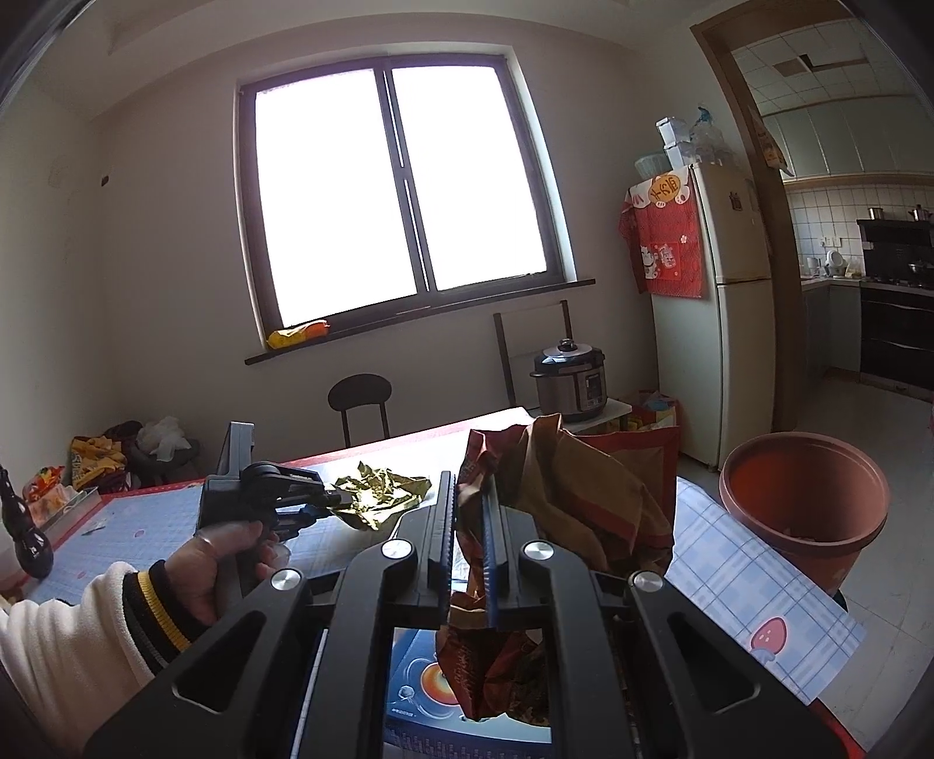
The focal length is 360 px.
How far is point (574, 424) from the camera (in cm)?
127.7
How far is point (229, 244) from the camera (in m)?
1.139
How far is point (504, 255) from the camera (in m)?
1.647
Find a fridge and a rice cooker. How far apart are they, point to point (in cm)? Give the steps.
Fridge: at (715, 341), depth ≈ 121.5 cm
Rice cooker: at (569, 370), depth ≈ 122.6 cm
Difference across the image ≈ 68.1 cm
Depth difference = 122.6 − 121.5 = 1.1 cm
Straight-line distance = √(difference across the image² + depth difference²) = √(68.1² + 1.1²) = 68.1 cm
